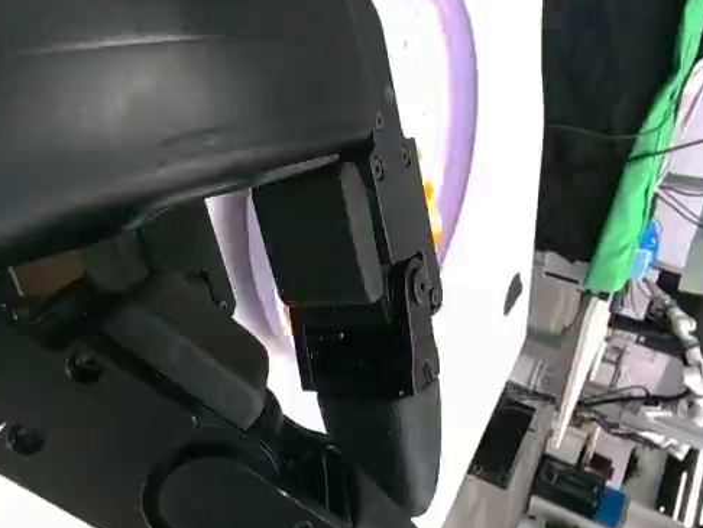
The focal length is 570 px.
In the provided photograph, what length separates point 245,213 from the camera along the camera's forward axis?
23.0 cm

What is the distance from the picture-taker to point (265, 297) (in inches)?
9.55

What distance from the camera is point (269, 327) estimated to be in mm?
260

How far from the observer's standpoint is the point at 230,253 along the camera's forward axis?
0.23m
